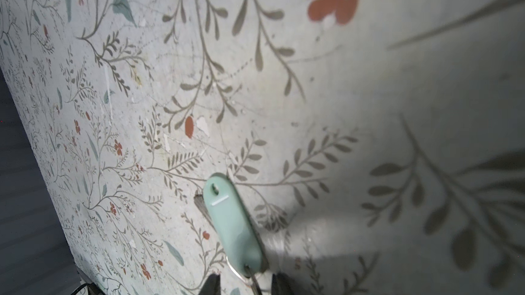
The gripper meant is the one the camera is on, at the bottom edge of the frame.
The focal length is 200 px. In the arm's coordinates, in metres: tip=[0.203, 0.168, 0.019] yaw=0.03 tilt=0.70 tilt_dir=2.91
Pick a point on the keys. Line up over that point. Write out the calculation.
Keys: pixel (233, 224)
Spot straight below the gripper: (252, 276)
Offset right in the image ≈ -0.011 m
Offset up in the image ≈ 0.023 m
Image right, in the arm's axes = (cos(yaw), sin(yaw)) = (cos(0.03), sin(0.03)) = (1.000, 0.030)
Image up, in the arm's axes = (-sin(yaw), cos(yaw)) = (-0.030, 1.000)
Move = offset right × image right + offset up × image up = -0.011 × (1.000, 0.030) + 0.023 × (-0.030, 1.000) = (-0.012, 0.023) m
New position = tip + move = (0.203, 0.168) + (-0.012, 0.023) = (0.191, 0.191) m
Distance to move = √((-0.012)² + 0.023²) = 0.026 m
Lined up before moving (within 0.02 m)? 0.026 ≥ 0.02, so no
